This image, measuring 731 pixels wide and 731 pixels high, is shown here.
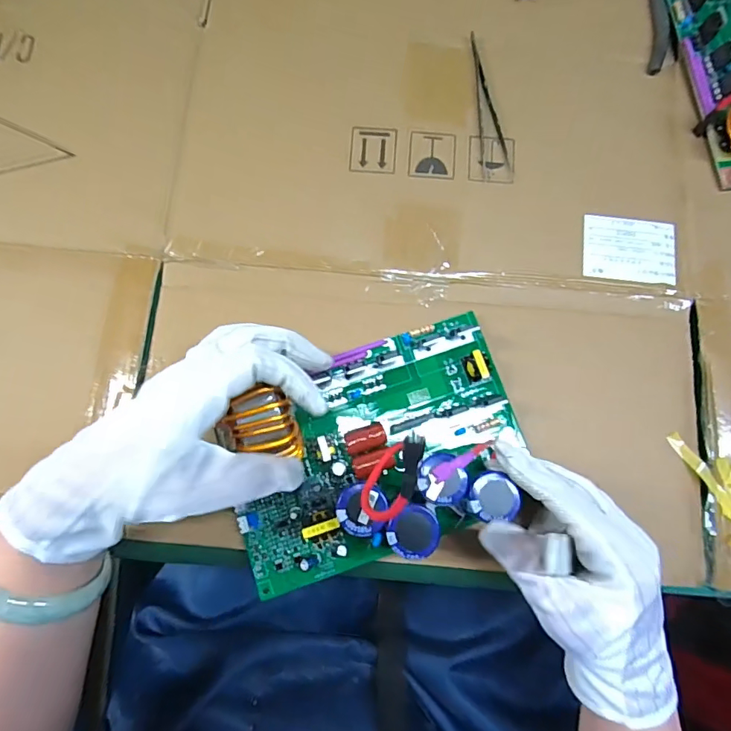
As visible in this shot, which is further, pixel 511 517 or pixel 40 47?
pixel 40 47

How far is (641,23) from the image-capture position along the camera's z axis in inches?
15.81

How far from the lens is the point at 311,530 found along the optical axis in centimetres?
28.7

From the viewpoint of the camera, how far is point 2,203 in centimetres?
37.5

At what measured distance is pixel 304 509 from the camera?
0.32 meters

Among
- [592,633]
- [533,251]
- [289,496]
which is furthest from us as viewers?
[533,251]

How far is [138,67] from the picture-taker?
15.53 inches

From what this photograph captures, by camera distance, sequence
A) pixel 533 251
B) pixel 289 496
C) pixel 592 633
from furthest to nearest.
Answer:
pixel 533 251 → pixel 289 496 → pixel 592 633

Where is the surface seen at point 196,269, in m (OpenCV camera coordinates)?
(-0.125, -0.072, 0.357)

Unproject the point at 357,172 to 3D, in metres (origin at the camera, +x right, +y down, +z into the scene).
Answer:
(-0.006, -0.151, 0.375)

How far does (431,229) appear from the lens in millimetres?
365

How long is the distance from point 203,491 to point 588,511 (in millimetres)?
204

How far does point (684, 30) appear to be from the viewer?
0.39 meters

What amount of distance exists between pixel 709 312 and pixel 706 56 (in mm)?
207

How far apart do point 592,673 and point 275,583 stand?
0.19 metres

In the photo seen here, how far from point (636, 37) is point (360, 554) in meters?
0.47

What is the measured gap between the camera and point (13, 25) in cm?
40.0

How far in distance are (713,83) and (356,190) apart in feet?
0.96

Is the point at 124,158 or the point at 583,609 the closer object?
the point at 583,609

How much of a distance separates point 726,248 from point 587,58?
0.19 metres

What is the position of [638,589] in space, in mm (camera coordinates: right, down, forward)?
(138, 114, 244)

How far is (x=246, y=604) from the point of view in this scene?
388 millimetres

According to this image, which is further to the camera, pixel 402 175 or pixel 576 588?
pixel 402 175
